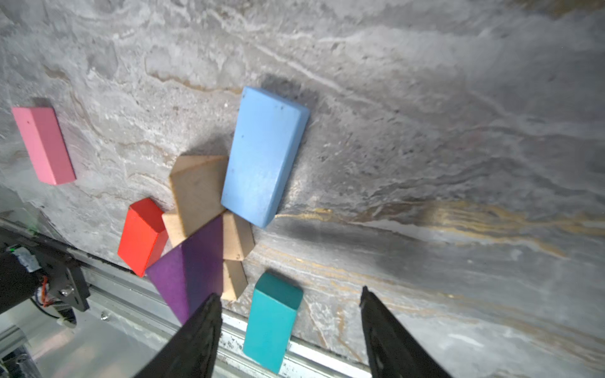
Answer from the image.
- In the approach direction, what's the distance between the fingertips and the teal block at x=271, y=320?
- 0.019 meters
- what sideways move puts the gripper in line with the purple triangle at x=193, y=268?
A: 0.052 meters to the left
B: 0.052 meters to the right
- A
- Does reaching the red block at x=142, y=235 mean moving the hand left or right?
A: right
B: left
- B
- The teal block at x=271, y=320 — how much sideways and how much up or down to line up?
A: 0.014 meters to the left; 0.040 meters up
B: 0.014 meters to the left; 0.040 meters down
- B
- Sideways and up-down adjustment to point the claw at the light blue block at x=265, y=157?
A: 0.014 meters to the left; 0.053 meters down
B: 0.014 meters to the left; 0.053 meters up
- B
- What advance is still needed to bring the fingertips level with the light blue block at x=265, y=157?
A: 0.034 meters
B: 0.017 meters
- A
- How far is the red block at x=142, y=235 from where the picture was taken?
A: 0.075 meters
B: 0.155 meters
- B
